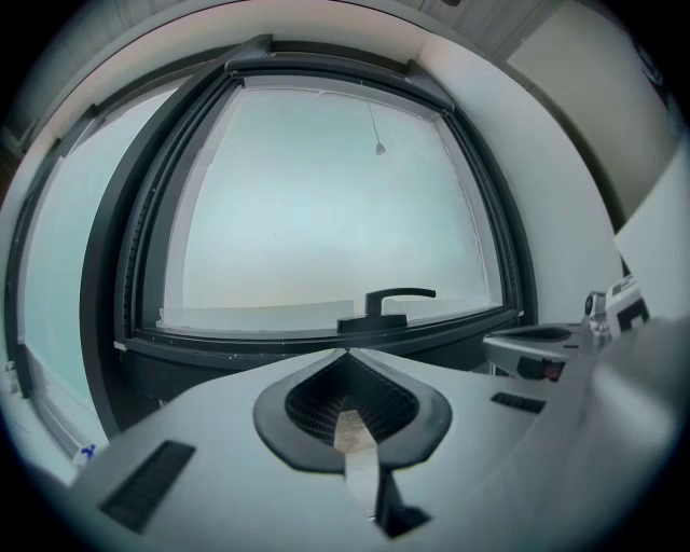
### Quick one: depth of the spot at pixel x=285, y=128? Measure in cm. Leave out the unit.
31.7

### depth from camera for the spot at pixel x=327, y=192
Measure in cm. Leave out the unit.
31.0

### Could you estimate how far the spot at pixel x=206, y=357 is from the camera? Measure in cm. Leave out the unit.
14.9

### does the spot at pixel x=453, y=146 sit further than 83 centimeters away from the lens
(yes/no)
no

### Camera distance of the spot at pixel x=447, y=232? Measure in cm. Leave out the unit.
37.3

